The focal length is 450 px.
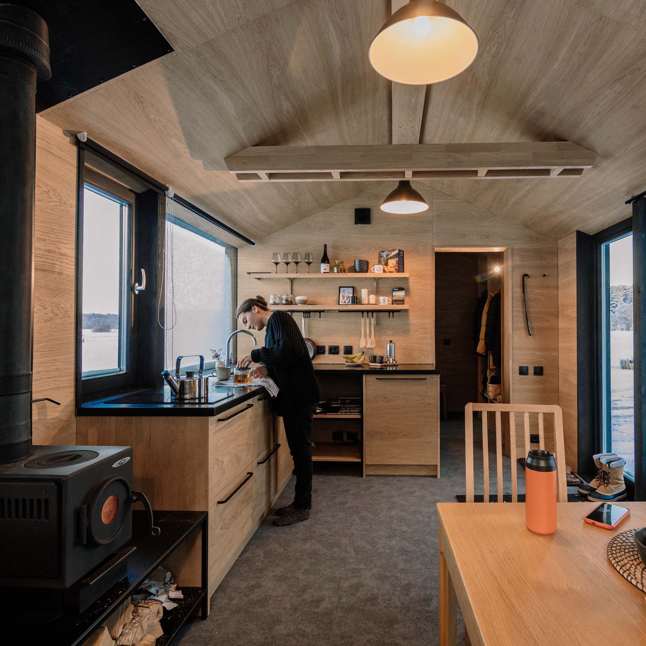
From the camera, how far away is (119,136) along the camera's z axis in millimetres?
2105

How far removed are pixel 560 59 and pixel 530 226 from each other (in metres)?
2.24

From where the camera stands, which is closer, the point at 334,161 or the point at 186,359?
the point at 334,161

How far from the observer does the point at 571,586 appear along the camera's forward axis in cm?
94

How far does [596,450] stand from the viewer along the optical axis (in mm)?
3787

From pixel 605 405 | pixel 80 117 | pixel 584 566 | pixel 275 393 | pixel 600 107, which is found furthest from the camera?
pixel 605 405

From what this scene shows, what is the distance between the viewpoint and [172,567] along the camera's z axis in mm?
1973

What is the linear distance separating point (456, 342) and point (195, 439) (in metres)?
5.25

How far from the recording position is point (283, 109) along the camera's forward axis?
263cm

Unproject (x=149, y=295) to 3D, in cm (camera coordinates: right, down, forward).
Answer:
(-104, -16, 271)

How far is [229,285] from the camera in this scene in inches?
175

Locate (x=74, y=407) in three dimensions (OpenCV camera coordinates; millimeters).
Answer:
(-1102, 375, 2006)

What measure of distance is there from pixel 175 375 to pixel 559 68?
2518 mm

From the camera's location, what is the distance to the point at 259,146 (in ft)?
9.08

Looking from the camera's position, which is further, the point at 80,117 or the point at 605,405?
the point at 605,405

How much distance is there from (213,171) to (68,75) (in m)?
1.29

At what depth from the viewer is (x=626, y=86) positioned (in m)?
2.13

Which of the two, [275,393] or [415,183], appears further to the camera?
[415,183]

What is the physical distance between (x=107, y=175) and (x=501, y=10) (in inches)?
82.5

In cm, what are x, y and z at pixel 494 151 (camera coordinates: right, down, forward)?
(100, -100, 265)

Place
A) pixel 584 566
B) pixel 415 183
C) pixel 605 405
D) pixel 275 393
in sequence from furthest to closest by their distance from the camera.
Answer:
pixel 415 183
pixel 605 405
pixel 275 393
pixel 584 566

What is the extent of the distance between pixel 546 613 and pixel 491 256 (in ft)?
16.3

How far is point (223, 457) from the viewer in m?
2.13
